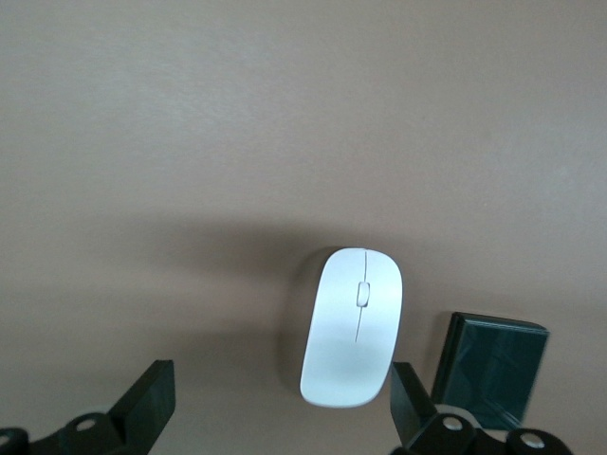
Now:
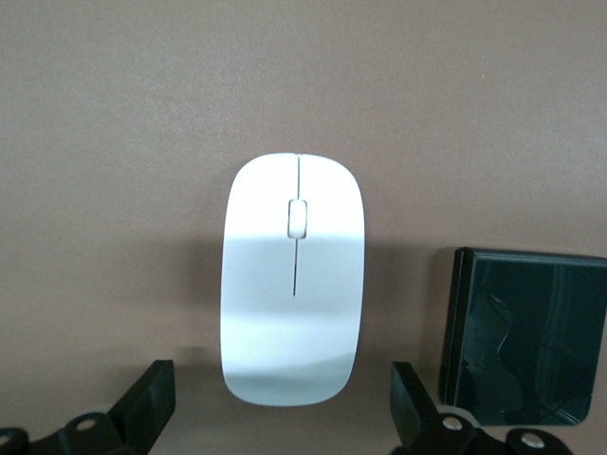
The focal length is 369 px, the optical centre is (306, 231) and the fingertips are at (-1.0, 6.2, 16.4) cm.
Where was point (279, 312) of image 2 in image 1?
[344, 351]
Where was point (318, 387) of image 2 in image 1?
[358, 395]
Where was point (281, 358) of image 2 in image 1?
[339, 378]
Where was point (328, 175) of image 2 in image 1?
[384, 267]
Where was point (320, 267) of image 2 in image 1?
[373, 326]
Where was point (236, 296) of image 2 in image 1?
[319, 339]
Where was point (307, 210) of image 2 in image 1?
[369, 289]
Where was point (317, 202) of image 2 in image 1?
[375, 284]
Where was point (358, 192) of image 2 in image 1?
[400, 280]
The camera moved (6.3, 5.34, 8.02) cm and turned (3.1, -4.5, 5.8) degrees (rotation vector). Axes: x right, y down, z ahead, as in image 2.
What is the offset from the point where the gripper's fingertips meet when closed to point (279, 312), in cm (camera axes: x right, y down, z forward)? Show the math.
Match in image 1: (344, 351)
Lens distortion: small
Corrected for the turn = (344, 351) rotated by (-3.1, 4.5, -5.8) degrees = (388, 369)
Parallax in x = 388 - 279 = 109 px
Pixels from centre = 388 - 306 = 82 px
Depth = (focal length × move right - pixels from centre × move ahead) / parallax = (369 × 6.3 - 82 × 8.02) / 109 = (2324.7 - 657.64) / 109 = 1667.06 / 109 = 15.3 cm
Right of the camera = (x - centre x) × depth / focal length = (279 - 306) × 15.3 / 369 = -1.1 cm
Down from the camera = (y - centre y) × depth / focal length = (312 - 231) × 15.3 / 369 = 3.4 cm
From the fingertips = (right, down, depth) - fingertips = (-1.1, 3.4, 15.3) - (-1.0, 6.2, 16.4) = (-0.1, -2.8, -1.1) cm
Would the fingertips close on that exact spot? no
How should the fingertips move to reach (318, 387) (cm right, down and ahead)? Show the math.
Match in image 1: (358, 395)
Lens distortion: small
Corrected for the turn = (358, 395) rotated by (-3.1, 4.5, -5.8) degrees = (408, 415)
Parallax in x = 408 - 318 = 90 px
Pixels from centre = 408 - 306 = 102 px
Depth = (focal length × move right - pixels from centre × move ahead) / parallax = (369 × 6.3 - 102 × 8.02) / 90 = (2324.7 - 818.04) / 90 = 1506.66 / 90 = 16.7 cm
Right of the camera = (x - centre x) × depth / focal length = (318 - 306) × 16.7 / 369 = 0.5 cm
Down from the camera = (y - centre y) × depth / focal length = (387 - 231) × 16.7 / 369 = 7.1 cm
From the fingertips = (right, down, depth) - fingertips = (0.5, 7.1, 16.7) - (-1.0, 6.2, 16.4) = (1.5, 0.9, 0.3) cm
Would the fingertips close on that exact spot? yes
